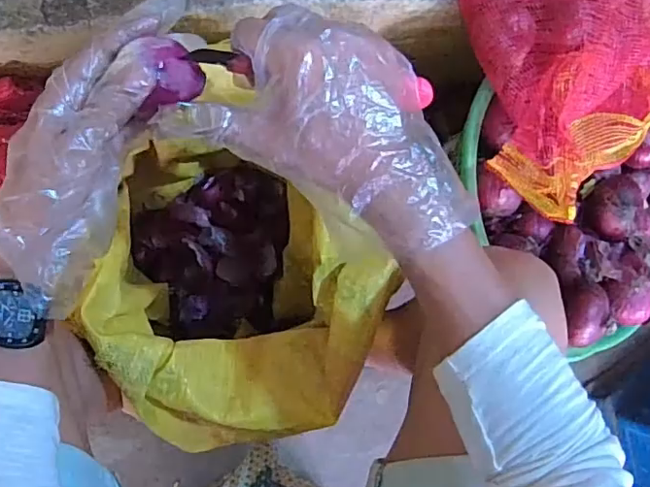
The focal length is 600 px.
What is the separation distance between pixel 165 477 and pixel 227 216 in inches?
16.76

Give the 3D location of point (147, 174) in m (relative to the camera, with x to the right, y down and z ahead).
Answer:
(-0.202, -0.080, 0.664)

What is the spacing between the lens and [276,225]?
69.0 centimetres

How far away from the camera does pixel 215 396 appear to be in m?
0.51

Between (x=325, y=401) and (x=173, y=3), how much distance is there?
0.34 meters

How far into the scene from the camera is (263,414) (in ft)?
1.65

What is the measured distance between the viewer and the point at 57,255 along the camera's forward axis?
0.29 meters

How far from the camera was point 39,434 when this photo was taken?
0.31m

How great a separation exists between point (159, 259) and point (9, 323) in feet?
1.27

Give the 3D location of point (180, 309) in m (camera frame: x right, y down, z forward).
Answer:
(-0.165, 0.076, 0.677)

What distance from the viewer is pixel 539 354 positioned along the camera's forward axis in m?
0.33

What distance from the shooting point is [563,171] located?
48.9 centimetres

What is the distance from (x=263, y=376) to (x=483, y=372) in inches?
9.44

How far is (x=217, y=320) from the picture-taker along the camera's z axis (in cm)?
70.0

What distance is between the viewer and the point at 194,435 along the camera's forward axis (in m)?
0.59

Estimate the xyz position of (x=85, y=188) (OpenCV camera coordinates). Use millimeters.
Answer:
(-130, -30, 308)

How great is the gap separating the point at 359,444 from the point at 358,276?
1.436 feet
